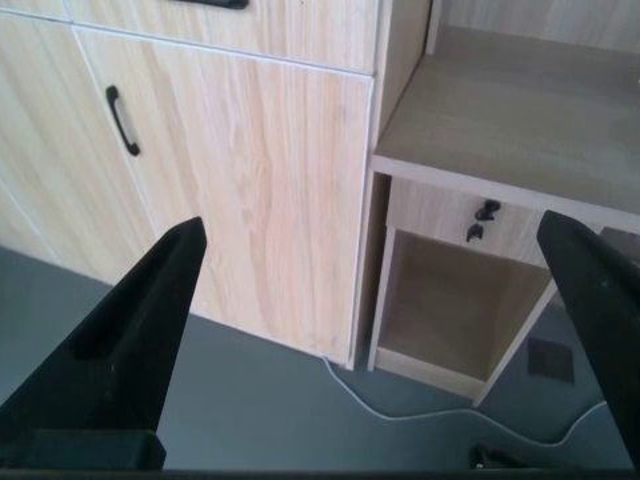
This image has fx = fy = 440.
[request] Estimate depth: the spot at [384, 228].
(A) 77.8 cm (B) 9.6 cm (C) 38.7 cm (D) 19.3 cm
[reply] A
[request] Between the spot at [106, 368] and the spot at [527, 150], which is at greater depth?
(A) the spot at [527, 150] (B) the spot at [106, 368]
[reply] A
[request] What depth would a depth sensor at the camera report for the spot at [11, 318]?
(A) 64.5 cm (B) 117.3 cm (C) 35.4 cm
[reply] B
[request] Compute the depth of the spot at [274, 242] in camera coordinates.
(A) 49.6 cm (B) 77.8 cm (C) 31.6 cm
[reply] B
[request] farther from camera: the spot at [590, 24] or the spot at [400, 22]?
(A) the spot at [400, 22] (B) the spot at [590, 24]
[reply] B
